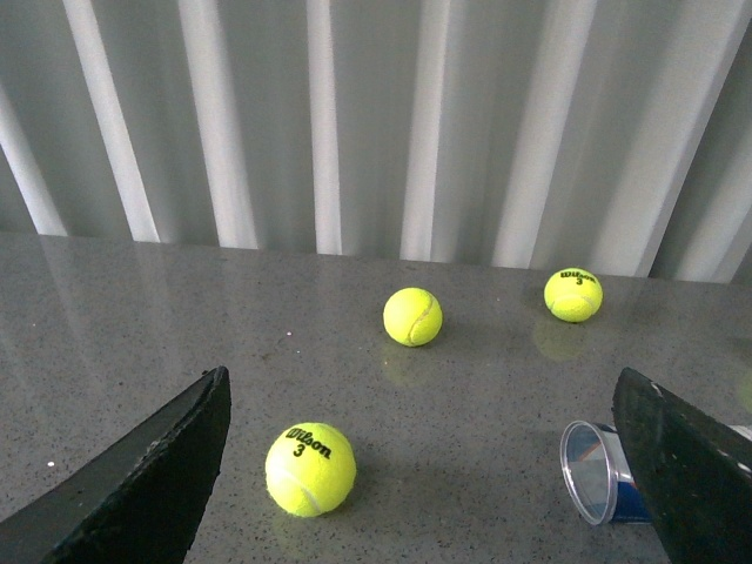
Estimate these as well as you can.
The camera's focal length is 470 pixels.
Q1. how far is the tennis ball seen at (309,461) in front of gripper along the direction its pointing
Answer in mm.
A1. 149 mm

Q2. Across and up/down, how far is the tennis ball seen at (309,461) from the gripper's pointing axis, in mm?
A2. left: 55 mm, down: 203 mm

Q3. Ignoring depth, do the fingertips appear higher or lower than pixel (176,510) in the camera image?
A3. higher

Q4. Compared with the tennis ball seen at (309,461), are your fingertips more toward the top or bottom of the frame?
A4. top

